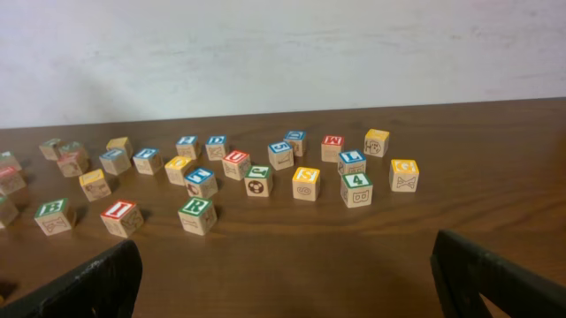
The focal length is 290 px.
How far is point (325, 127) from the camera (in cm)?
54.1
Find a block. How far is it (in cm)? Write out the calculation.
Pixel: (122, 219)
Opposite edges: (108, 230), (137, 206)
Size in pixels = sqrt((137 - 108)**2 + (230 - 206)**2) = 38 px
Physical size ~ 4.4 cm
Depth = focal length * physical size / size in pixels = 290 * 4.4 / 38 = 33.6 cm
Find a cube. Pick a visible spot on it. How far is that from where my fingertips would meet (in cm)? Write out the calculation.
Where the fingertips would meet: at (279, 262), depth ~ 9.5 cm
Cube: at (197, 213), depth ~ 32.0 cm
Forward = object depth - fingertip depth = 32.0 - 9.5 = 22.5 cm
Right of the fingertips ~ -9.2 cm
Down from the fingertips ~ 2.7 cm
Total distance = sqrt(forward**2 + right**2 + down**2) = sqrt(22.5**2 + (-9.2)**2 + 2.7**2) = 24.5 cm
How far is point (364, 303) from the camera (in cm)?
24.6
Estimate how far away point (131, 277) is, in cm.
8.6
